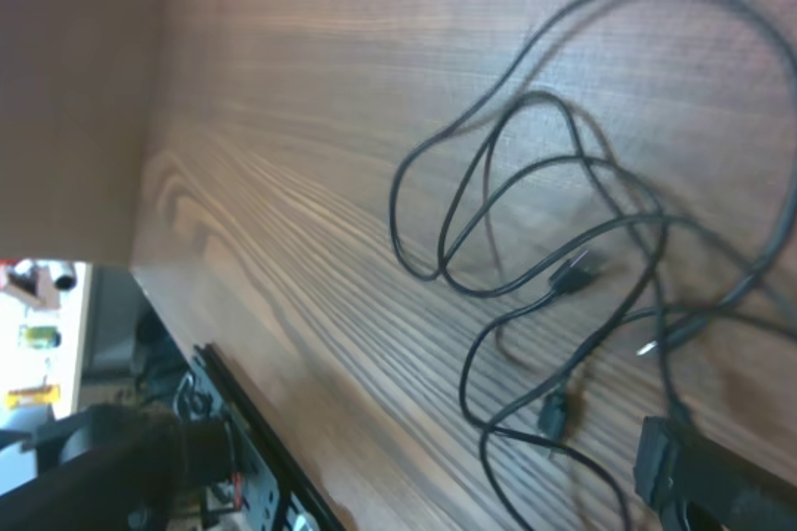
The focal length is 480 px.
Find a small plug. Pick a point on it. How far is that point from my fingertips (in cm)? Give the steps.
Where the fingertips would meet: pixel (417, 440), depth ~ 9.5 cm
Small plug: pixel (576, 273), depth ~ 23.1 cm
Ahead = object depth - fingertip depth = 23.1 - 9.5 = 13.6 cm
Right of the fingertips ~ 7.6 cm
Down from the fingertips ~ -3.0 cm
Total distance = sqrt(ahead**2 + right**2 + down**2) = sqrt(13.6**2 + 7.6**2 + (-3.0)**2) = 15.9 cm
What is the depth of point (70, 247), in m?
0.79
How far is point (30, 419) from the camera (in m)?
2.03
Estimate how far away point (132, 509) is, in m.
0.08
